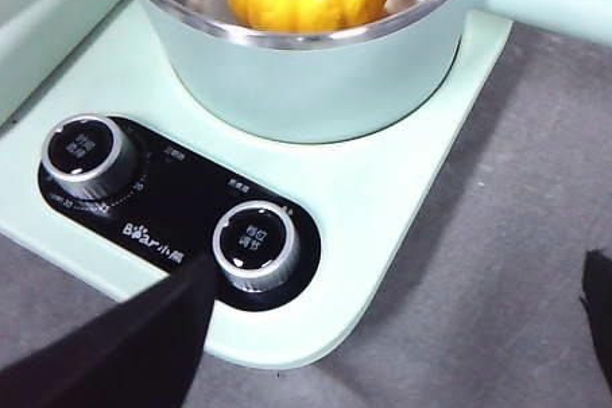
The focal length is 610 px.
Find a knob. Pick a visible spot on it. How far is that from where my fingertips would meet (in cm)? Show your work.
Where the fingertips would meet: at (402, 274), depth: about 12.3 cm
Knob: at (88, 156), depth: about 26.0 cm
Ahead = object depth - fingertip depth = 26.0 - 12.3 = 13.7 cm
Right of the fingertips: about -13.2 cm
Down from the fingertips: about -1.8 cm
Distance = sqrt(ahead^2 + right^2 + down^2) = sqrt(13.7^2 + (-13.2)^2 + (-1.8)^2) = 19.1 cm
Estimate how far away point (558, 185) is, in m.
0.35
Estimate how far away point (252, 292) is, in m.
0.25
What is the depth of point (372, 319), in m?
0.31
